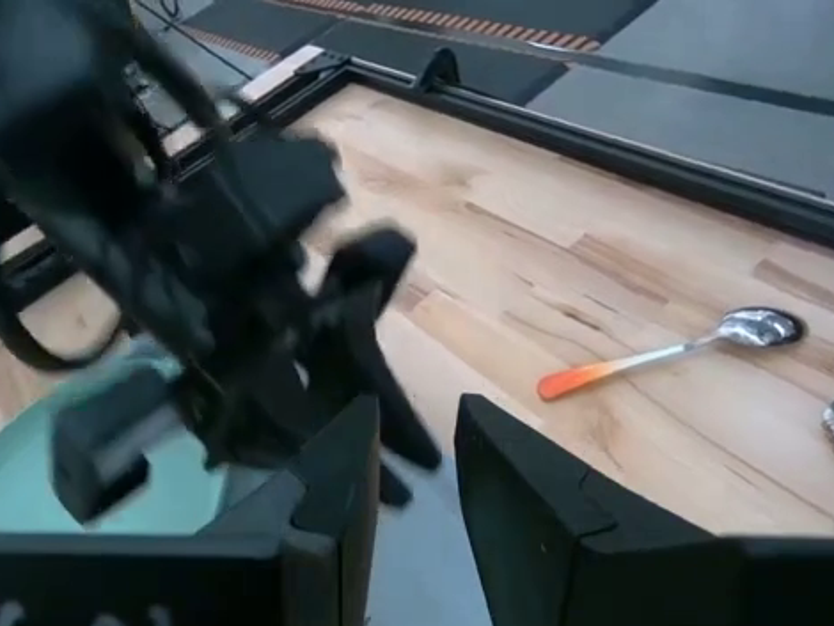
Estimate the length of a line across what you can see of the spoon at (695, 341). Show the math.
True span ≈ 16.6 cm
Opposite edges: (542, 378), (798, 318)
Span in the image = √((798 - 542)² + (378 - 318)²) = 263 px
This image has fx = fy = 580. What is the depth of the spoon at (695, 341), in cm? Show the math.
Distance from the camera = focal length × true span / span in the image = 580 × 16.6 / 263 = 36.6 cm
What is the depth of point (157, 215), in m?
0.225
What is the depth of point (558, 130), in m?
0.560
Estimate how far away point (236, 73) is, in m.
3.472
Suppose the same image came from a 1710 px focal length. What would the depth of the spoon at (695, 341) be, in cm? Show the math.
Distance from the camera = focal length × true span / span in the image = 1710 × 16.6 / 263 = 107.9 cm
